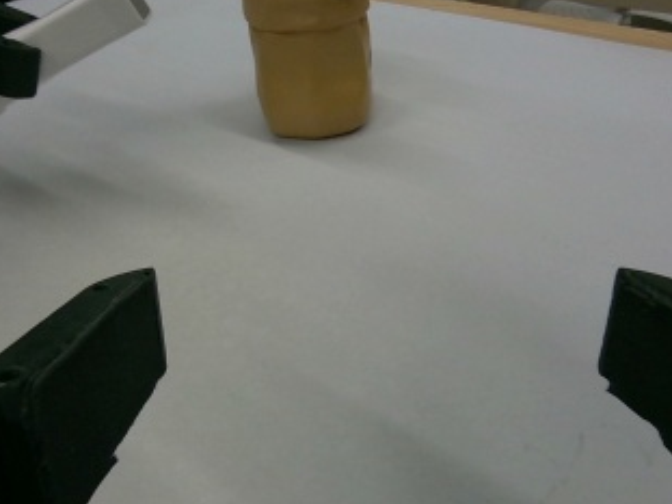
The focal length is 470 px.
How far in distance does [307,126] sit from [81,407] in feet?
0.704

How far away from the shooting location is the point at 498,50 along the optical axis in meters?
0.342

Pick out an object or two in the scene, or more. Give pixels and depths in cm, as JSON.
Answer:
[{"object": "pouch", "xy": [312, 63], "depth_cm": 23.8}]

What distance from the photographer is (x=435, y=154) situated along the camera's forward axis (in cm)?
25.3

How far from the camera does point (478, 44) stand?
0.352 metres

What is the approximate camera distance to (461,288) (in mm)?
186

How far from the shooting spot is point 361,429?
0.148 meters

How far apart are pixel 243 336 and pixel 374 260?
6.3 cm

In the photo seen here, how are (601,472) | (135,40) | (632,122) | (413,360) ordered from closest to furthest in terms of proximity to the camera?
1. (601,472)
2. (413,360)
3. (632,122)
4. (135,40)

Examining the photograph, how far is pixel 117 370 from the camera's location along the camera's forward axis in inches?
2.94

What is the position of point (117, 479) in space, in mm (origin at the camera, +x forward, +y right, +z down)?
(141, -66, 68)

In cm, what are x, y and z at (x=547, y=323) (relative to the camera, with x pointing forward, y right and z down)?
(17.2, 7.8, 2.6)

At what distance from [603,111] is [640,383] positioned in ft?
0.803

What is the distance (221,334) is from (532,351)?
113 millimetres

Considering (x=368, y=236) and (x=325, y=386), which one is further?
(x=368, y=236)

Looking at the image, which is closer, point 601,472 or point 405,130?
point 601,472

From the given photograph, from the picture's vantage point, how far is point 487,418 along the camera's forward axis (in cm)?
14.8

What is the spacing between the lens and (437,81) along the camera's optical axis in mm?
313
